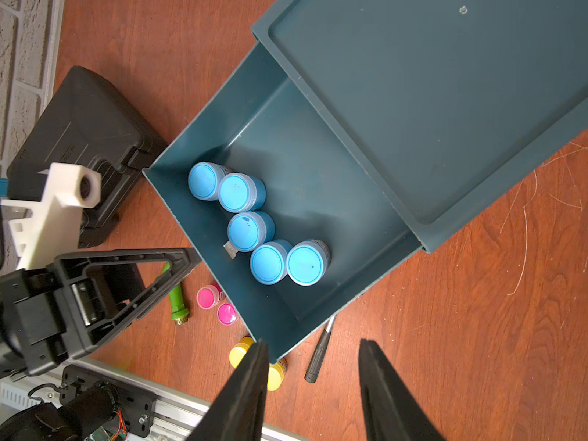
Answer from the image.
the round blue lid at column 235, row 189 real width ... 3.0 cm
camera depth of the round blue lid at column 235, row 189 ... 25.8 cm
